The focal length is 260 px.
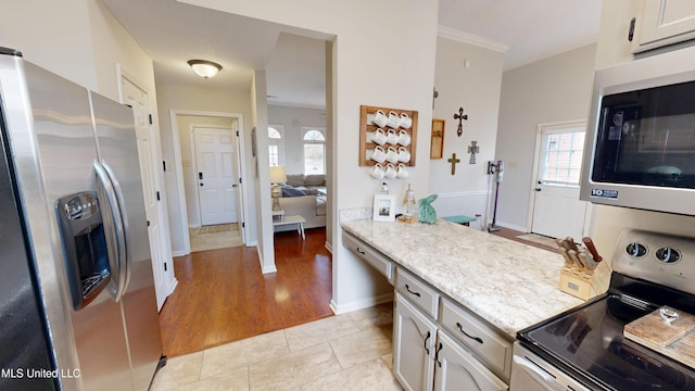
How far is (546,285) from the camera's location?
3.69ft

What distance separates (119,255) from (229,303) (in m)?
1.61

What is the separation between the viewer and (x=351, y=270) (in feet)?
7.72

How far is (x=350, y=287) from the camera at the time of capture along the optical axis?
2379 millimetres

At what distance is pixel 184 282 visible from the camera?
3004 mm

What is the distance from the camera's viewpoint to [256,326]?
7.28ft

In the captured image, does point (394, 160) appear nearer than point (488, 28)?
Yes

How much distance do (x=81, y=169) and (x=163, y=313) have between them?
6.40 ft

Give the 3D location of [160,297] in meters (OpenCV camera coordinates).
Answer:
(-1.77, 0.96, 2.48)

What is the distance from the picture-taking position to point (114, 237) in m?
1.16

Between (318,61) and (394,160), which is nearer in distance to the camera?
(394,160)

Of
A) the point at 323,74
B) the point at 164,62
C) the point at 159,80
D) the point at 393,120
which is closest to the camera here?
the point at 393,120

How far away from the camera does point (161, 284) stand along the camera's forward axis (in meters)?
2.54

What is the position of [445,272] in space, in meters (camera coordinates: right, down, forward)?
(0.47, 0.36, 1.24)

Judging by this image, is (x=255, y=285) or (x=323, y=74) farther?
(x=323, y=74)

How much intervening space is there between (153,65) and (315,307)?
9.91 feet

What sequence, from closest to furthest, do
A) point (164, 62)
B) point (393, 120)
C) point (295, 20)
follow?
point (295, 20), point (393, 120), point (164, 62)

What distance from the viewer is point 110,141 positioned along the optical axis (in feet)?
4.11

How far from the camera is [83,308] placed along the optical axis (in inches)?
37.7

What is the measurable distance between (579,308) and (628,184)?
0.45 meters

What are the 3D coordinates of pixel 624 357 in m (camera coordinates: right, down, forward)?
(0.72, 0.42, 0.68)

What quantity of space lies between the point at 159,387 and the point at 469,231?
2.28m

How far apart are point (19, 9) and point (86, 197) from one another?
122cm
